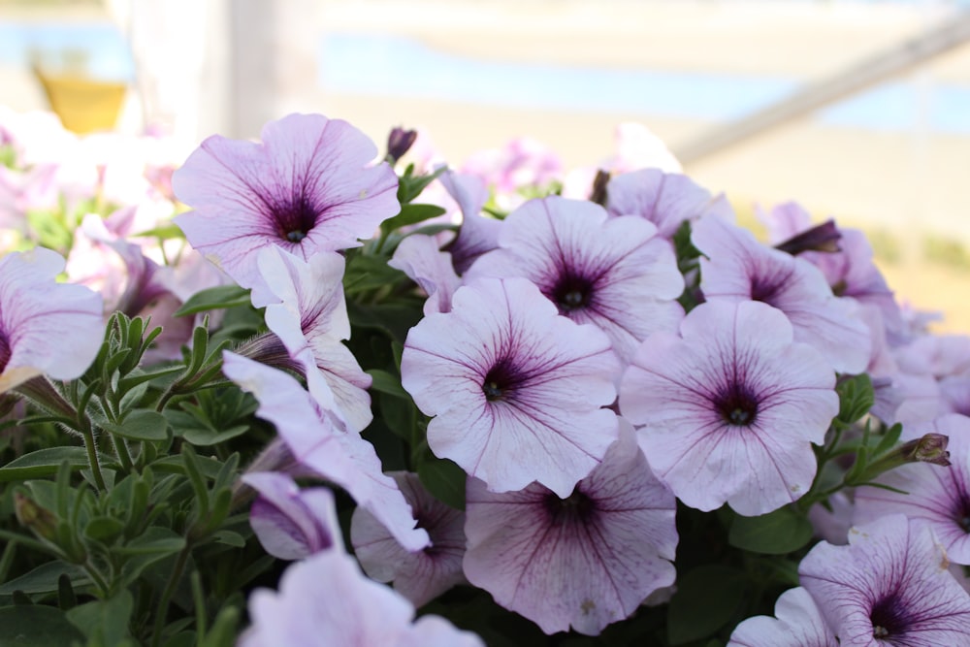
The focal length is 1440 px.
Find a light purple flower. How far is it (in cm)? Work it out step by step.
Pixel: (284, 192)
Edges: (176, 219), (393, 173)
Span in the image = √((393 − 176)² + (219 − 173)²) = 222 px
Physical span ≈ 6.5 cm
Depth = focal length × physical span ÷ span in the image = 1440 × 6.5 ÷ 222 = 42.2 cm
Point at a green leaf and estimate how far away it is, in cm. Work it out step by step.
Pixel: (771, 532)
Edges: (727, 536), (811, 528)
Span in the image = √((811 − 727)² + (536 − 528)²) = 84 px
Physical span ≈ 2.5 cm
Depth = focal length × physical span ÷ span in the image = 1440 × 2.5 ÷ 84 = 42.9 cm
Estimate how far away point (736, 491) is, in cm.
40.4
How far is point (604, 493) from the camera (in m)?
0.41
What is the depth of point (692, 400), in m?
0.42
